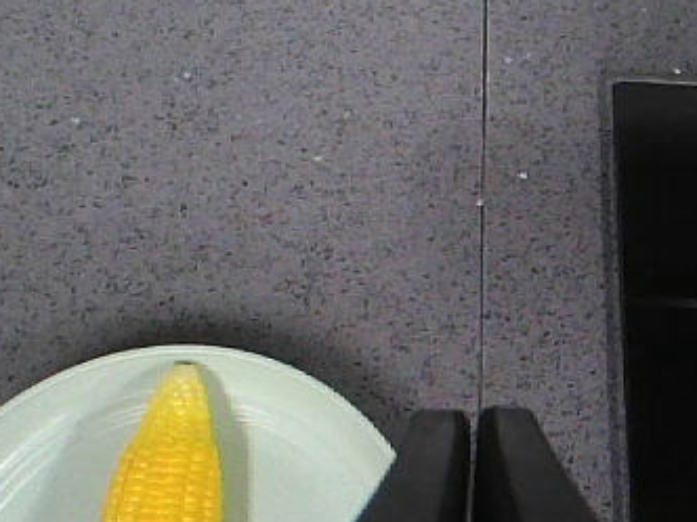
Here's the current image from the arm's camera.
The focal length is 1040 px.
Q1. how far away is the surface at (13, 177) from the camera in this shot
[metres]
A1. 0.459

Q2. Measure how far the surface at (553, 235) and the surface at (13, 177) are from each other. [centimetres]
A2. 23.0

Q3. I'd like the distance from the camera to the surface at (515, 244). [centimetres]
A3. 44.1

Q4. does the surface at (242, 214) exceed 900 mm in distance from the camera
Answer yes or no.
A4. no

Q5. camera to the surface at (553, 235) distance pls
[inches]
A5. 17.4

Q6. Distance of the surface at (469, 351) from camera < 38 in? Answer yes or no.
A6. yes

